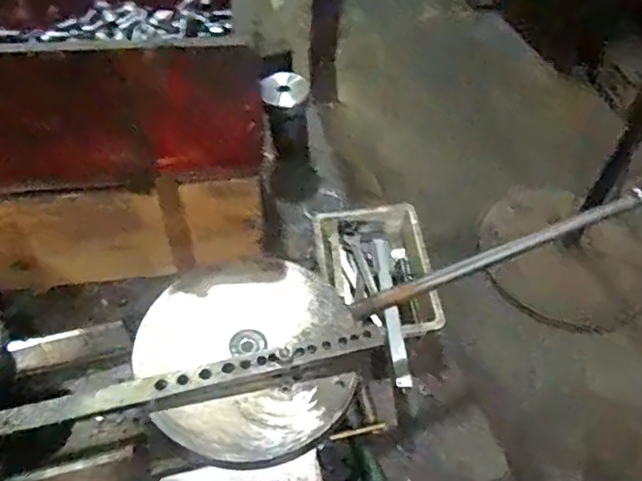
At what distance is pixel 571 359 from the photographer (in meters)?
1.506

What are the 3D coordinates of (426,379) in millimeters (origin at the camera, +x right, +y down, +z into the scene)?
(112, 149, 629)

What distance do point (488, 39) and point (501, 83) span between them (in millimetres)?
220

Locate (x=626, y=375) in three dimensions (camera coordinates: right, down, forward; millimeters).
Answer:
(748, 333, 1462)

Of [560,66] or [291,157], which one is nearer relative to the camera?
[291,157]

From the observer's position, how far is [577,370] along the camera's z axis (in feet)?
4.924

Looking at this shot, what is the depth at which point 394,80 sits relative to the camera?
6.837 feet

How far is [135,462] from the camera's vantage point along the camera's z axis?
0.463 meters

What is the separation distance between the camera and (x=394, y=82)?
2082 millimetres

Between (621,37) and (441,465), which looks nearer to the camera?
(441,465)

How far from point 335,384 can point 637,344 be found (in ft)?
4.153

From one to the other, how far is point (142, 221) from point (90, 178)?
81 mm

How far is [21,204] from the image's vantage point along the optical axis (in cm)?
59.4

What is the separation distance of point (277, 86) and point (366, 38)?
1.288 metres

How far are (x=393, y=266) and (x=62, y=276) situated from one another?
1.263ft

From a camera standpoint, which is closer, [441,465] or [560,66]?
[441,465]

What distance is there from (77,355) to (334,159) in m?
0.463

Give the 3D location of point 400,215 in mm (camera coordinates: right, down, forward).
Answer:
(99, -31, 737)

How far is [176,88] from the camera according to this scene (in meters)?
0.506

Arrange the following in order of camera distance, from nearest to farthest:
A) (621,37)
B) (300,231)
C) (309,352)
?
(309,352)
(300,231)
(621,37)

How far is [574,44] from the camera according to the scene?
2.099 m

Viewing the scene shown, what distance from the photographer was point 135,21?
24.47 inches

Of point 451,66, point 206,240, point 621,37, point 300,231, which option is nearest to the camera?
point 206,240
